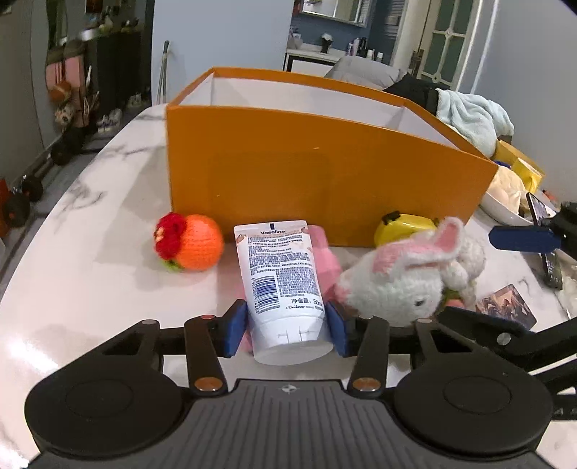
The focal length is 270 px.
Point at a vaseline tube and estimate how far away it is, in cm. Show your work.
Pixel: (281, 285)
Endpoints: (245, 298), (319, 286)
Size in pixels = √((319 − 245)² + (298 − 286)²) = 75 px
Real size ≈ 4.1 cm
Depth = focal length × real size / size in pixels = 270 × 4.1 / 75 = 14.8 cm
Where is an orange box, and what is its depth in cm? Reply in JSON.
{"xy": [325, 180], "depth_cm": 19.7}
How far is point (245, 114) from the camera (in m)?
0.156
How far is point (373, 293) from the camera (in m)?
0.142
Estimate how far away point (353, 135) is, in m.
0.172
